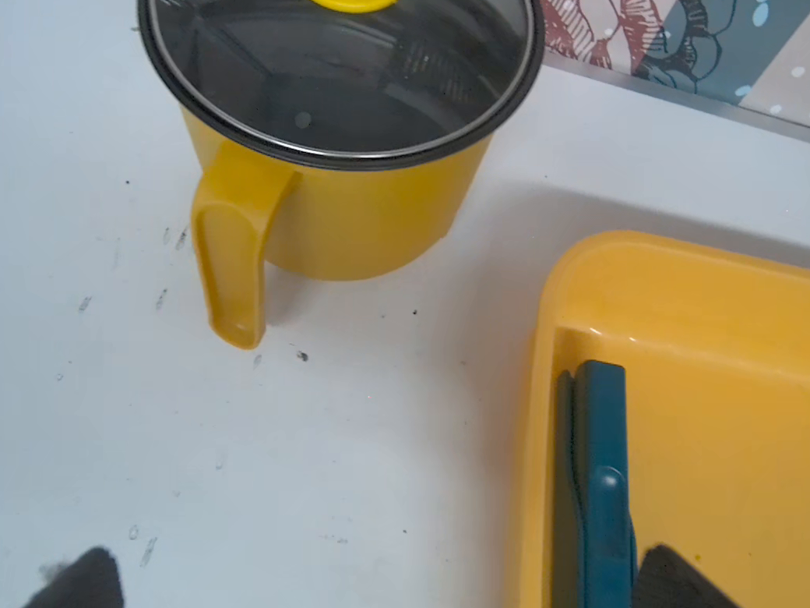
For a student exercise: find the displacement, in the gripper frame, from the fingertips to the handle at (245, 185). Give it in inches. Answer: Left by 1.8 inches / up by 1.2 inches / forward by 4.7 inches
